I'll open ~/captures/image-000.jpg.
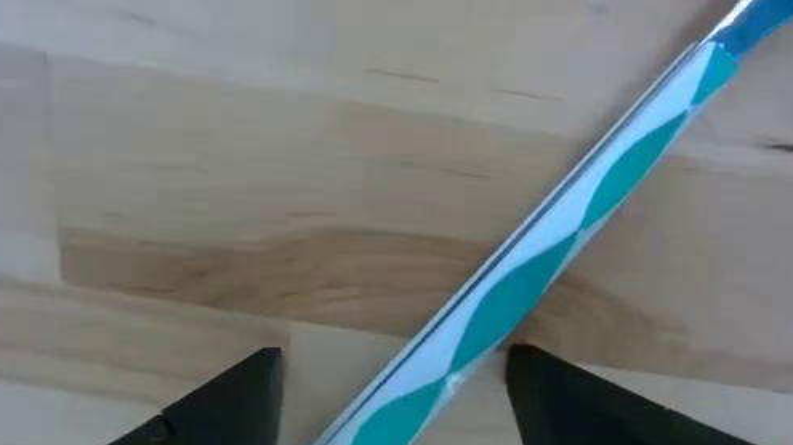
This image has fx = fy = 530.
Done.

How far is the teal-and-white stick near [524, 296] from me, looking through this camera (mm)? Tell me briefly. Approximately 81 mm.
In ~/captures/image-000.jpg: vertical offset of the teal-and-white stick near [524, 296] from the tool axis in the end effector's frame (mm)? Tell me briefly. Just 25 mm up.
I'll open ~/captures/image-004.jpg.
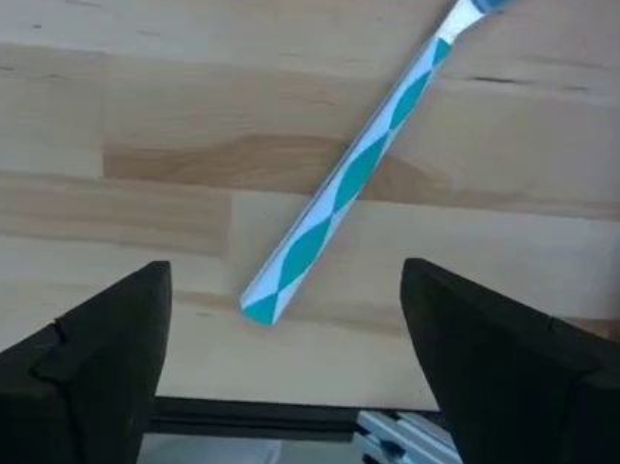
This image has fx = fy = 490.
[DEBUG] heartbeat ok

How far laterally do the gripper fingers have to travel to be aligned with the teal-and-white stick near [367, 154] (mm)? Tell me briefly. About 29 mm to the right, I think.
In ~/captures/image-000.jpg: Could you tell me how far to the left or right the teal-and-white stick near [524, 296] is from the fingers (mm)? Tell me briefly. Should be 15 mm to the right.
